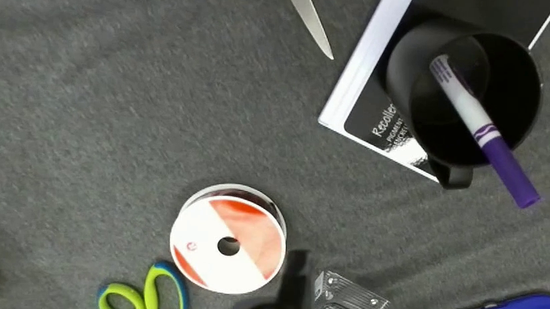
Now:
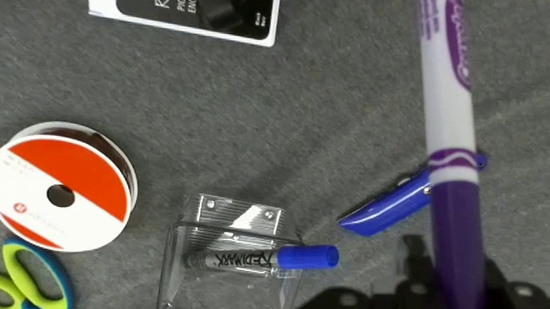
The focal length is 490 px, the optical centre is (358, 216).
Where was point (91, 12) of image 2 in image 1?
[319, 121]
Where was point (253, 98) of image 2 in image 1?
[404, 212]
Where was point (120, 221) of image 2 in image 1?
[264, 278]
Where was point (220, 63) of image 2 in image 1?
[392, 180]
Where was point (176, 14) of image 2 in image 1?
[383, 141]
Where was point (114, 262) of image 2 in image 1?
[230, 304]
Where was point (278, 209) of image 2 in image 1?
[383, 300]
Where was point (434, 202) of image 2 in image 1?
moved
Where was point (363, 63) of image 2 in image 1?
[497, 210]
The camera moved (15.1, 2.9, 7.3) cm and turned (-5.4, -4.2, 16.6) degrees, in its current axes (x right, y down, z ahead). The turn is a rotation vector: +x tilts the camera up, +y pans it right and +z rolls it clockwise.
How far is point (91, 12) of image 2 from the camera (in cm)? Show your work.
Same point in image 1: (319, 121)
Lens distortion: small
Corrected for the turn = (319, 121) rotated by (5.4, 4.2, -16.6) degrees = (321, 84)
Parallax in x = 321 − 91 = 230 px
Pixels from centre = 321 − 358 = -37 px
Depth = (focal length × move right − pixels from centre × move ahead) / parallax = (490 × 15.1 − (-37) × 7.3) / 230 = (7399 − (-270.1)) / 230 = 7669.1 / 230 = 33.3 cm
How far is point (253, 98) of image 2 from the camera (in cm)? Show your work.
Same point in image 1: (404, 212)
Lens distortion: small
Corrected for the turn = (404, 212) rotated by (5.4, 4.2, -16.6) degrees = (431, 148)
Parallax in x = 431 − 253 = 178 px
Pixels from centre = 431 − 358 = 73 px
Depth = (focal length × move right − pixels from centre × move ahead) / parallax = (490 × 15.1 − 73 × 7.3) / 178 = (7399 − 532.9) / 178 = 6866.1 / 178 = 38.6 cm
